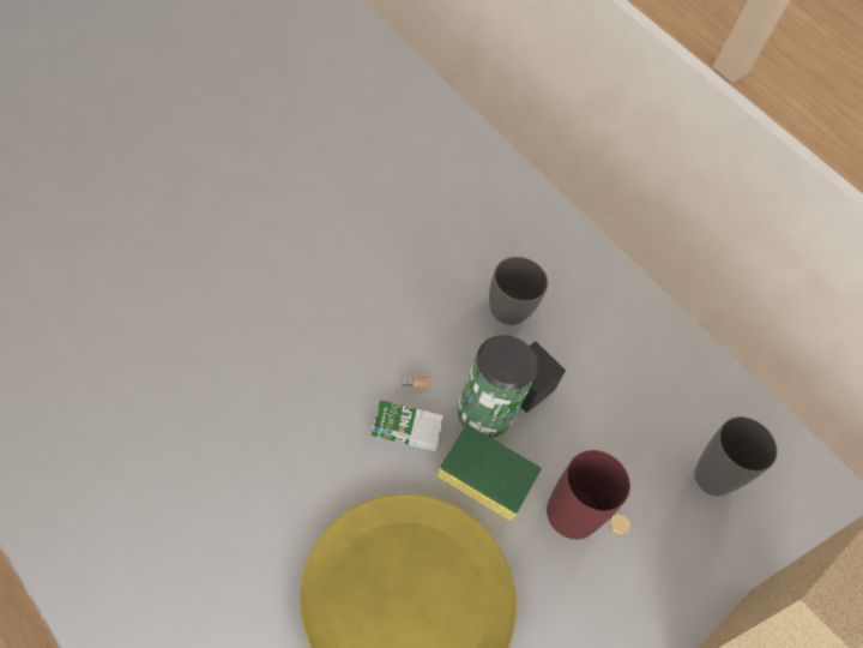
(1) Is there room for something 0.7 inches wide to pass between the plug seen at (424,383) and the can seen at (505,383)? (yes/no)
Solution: yes
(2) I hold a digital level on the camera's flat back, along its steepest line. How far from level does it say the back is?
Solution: 34°
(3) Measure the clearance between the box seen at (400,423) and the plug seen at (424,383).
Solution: 1.1 inches
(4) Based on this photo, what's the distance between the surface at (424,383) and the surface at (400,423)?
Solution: 2.4 inches
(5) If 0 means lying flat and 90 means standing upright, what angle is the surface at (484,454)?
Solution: 0°
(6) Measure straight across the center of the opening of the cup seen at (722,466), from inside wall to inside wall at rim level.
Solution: 2.5 inches
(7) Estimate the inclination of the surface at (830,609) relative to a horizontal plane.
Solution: 0°
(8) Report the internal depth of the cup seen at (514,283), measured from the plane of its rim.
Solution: 2.4 inches
